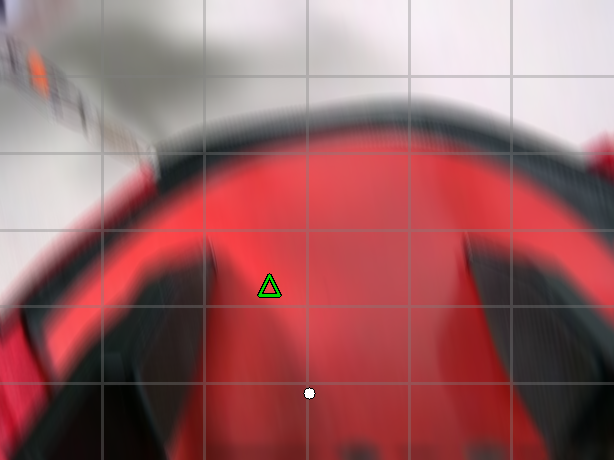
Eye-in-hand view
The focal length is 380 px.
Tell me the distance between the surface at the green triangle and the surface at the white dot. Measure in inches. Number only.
1.2
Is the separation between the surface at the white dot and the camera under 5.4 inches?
Yep
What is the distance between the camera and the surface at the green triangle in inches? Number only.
4.0
